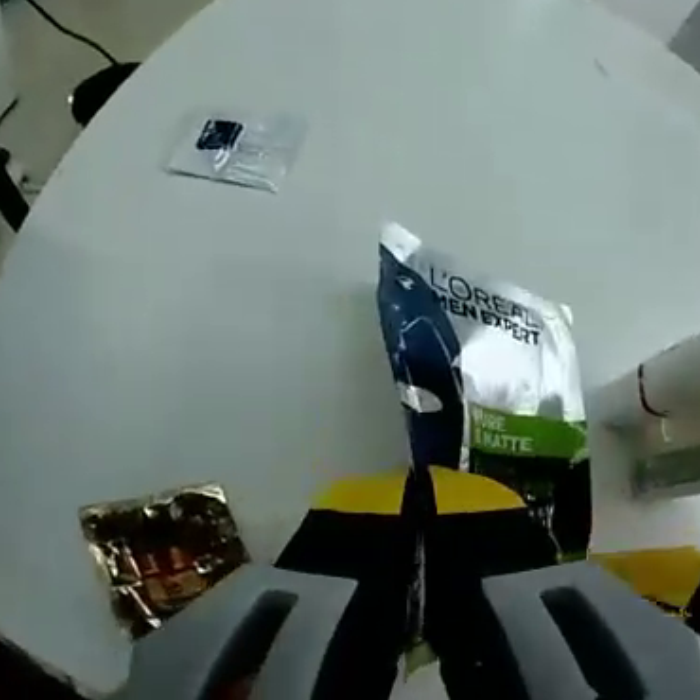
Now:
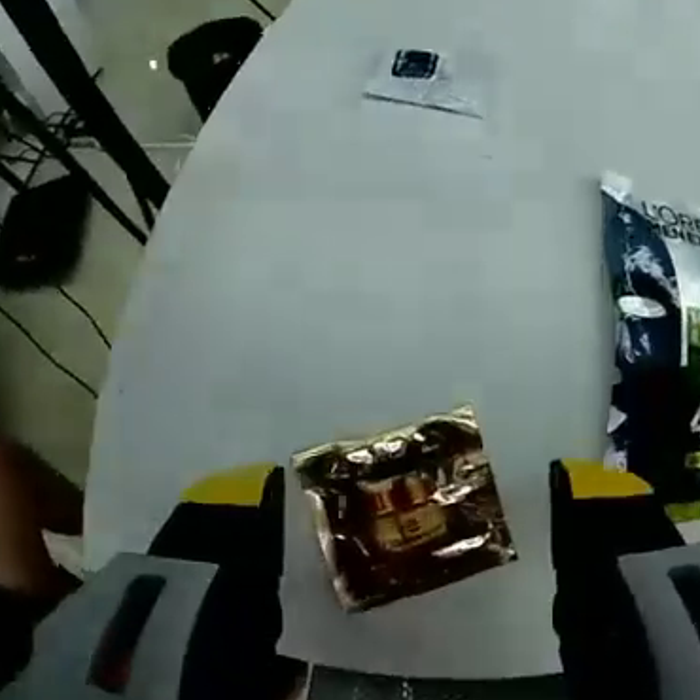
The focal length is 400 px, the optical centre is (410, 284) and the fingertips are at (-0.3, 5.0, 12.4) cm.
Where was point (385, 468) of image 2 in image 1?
[152, 531]
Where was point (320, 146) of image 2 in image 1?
[120, 220]
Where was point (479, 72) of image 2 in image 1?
[286, 141]
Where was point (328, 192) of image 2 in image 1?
[118, 266]
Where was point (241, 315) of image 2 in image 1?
[44, 382]
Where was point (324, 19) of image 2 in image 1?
[161, 86]
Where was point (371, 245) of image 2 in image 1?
[147, 320]
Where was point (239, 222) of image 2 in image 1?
[47, 291]
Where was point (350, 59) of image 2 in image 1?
[168, 129]
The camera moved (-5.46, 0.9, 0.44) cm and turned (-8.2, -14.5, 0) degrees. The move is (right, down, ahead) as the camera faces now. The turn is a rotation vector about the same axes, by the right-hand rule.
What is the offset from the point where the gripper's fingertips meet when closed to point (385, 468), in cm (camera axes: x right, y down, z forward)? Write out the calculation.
Same point in image 1: (152, 531)
Lens distortion: too large to triangulate
Estimated depth ≈ 12.4 cm
Right of the camera ≈ -0.8 cm
Down from the camera ≈ 6.2 cm
From the fingertips = (right, down, depth) − fingertips = (-0.8, 6.2, 12.4) − (-0.3, 5.0, 12.4) = (-0.5, 1.2, 0.0) cm
If I closed now, would that point be between the fingertips? maybe
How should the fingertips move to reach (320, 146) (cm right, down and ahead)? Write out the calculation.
Same point in image 1: (120, 220)
Lens distortion: too large to triangulate
Estimated depth ≈ 16.8 cm
Right of the camera ≈ -4.0 cm
Down from the camera ≈ -6.1 cm
From the fingertips = (right, down, depth) − fingertips = (-4.0, -6.1, 16.8) − (-0.3, 5.0, 12.4) = (-3.7, -11.1, 4.4) cm
If I closed now, would that point be between the fingertips? no
